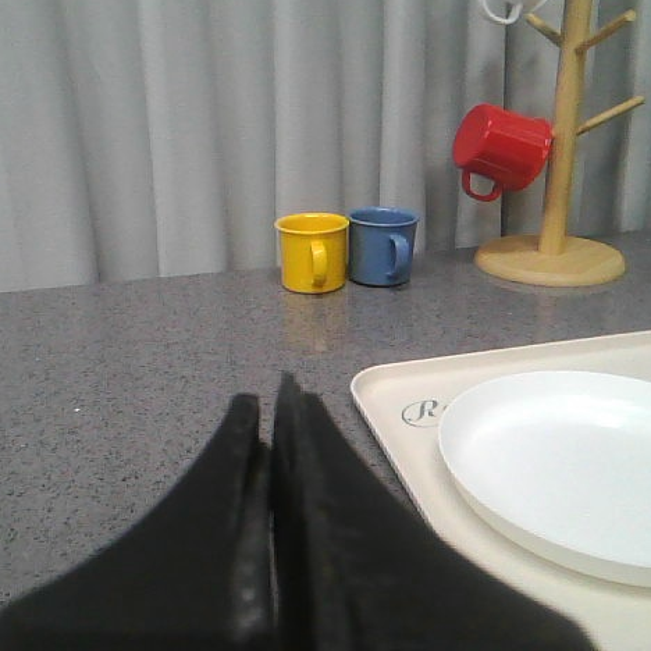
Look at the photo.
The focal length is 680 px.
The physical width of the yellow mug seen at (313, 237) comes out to 6.6 cm.
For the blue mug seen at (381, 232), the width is 6.6 cm.
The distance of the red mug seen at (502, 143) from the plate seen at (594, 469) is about 36.0 cm.
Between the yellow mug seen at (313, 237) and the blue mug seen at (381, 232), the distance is 7.0 cm.
